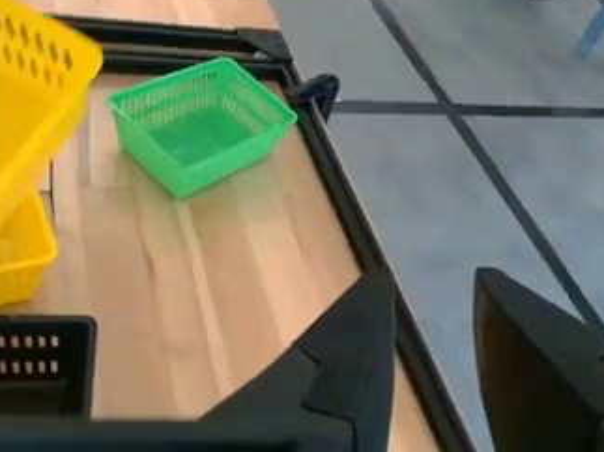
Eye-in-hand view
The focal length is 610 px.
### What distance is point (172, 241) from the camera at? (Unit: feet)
1.8

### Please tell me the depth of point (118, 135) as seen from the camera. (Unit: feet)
1.9

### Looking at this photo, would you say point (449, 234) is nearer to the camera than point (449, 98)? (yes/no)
Yes

